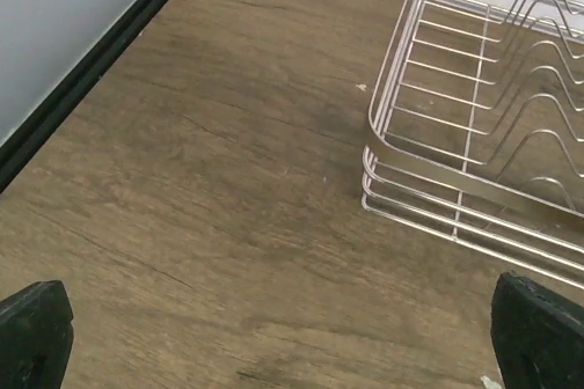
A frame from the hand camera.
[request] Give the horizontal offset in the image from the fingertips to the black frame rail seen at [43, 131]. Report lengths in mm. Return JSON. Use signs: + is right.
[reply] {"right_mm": -201}
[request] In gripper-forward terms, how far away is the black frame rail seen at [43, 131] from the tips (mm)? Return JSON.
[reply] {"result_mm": 280}
